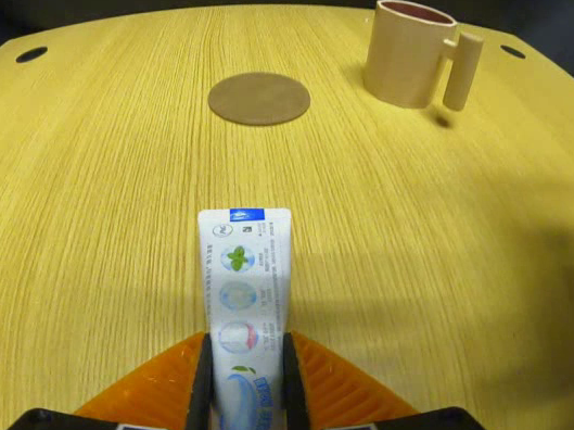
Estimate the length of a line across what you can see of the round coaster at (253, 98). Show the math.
True size ≈ 8.8 cm
Edges: (208, 99), (309, 99)
Apparent size = 309 - 208 = 101 px
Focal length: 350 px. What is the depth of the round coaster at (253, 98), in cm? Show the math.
Depth = focal length * true size / apparent size = 350 * 8.8 / 101 = 30.5 cm
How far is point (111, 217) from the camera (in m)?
0.20
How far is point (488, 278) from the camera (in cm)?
17.0
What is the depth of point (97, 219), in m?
0.20
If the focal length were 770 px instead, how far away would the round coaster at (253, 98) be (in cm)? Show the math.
Depth = focal length * true size / apparent size = 770 * 8.8 / 101 = 67.1 cm
